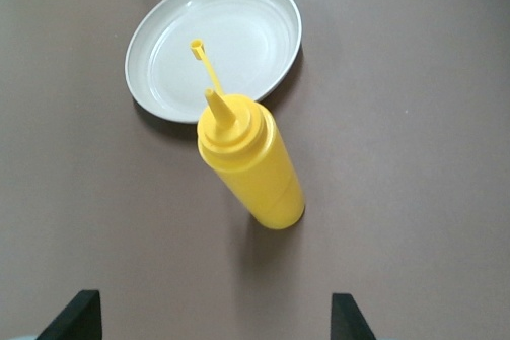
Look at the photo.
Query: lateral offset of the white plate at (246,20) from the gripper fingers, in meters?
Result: From here, 0.015 m to the right.
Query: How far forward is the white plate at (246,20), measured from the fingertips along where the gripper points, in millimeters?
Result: I'd say 304 mm.
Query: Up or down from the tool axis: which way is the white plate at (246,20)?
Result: The gripper should go up.
